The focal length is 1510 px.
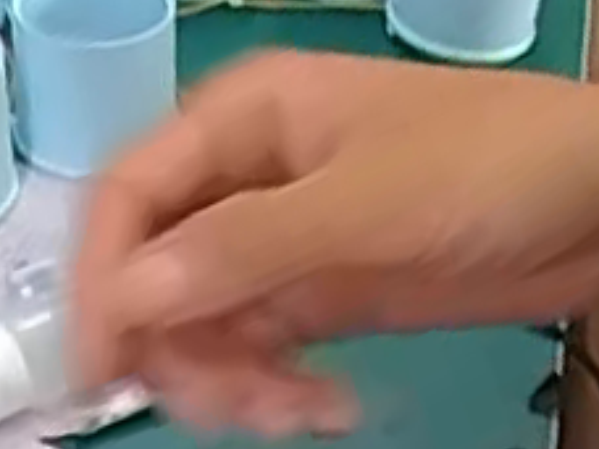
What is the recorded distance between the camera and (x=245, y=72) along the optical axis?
12.50 inches

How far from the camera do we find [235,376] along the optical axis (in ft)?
1.006

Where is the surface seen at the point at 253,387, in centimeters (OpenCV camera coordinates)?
(-0.9, 3.3, 31.0)

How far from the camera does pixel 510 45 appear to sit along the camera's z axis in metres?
0.555

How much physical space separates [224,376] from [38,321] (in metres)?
0.107

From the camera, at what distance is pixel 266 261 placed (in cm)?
29.4

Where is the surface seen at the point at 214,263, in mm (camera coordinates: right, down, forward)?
(-17, 8, 294)

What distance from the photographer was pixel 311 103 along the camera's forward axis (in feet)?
1.034

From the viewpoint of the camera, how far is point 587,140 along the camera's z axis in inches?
12.63

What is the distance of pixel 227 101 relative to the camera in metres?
0.316

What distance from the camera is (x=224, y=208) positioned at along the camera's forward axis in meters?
0.297

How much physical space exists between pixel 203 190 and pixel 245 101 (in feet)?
0.068

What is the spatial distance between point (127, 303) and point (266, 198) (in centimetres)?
3.4

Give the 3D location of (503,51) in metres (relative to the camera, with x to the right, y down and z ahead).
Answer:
(0.074, -0.063, 0.553)

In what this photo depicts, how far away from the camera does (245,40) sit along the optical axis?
557 millimetres

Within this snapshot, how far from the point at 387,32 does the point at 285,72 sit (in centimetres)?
25.1
